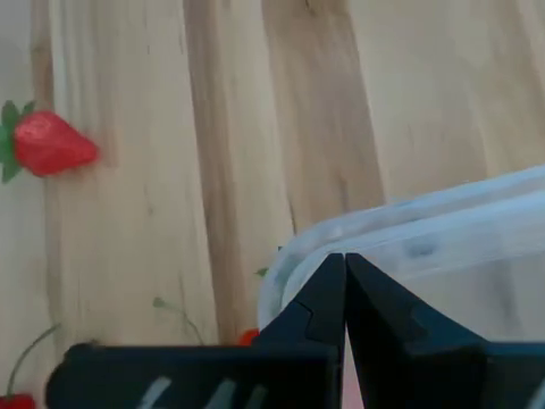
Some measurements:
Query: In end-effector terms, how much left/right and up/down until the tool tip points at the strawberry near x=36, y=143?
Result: left: 0.143 m, then up: 0.022 m
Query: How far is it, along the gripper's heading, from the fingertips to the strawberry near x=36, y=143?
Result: approximately 0.081 m
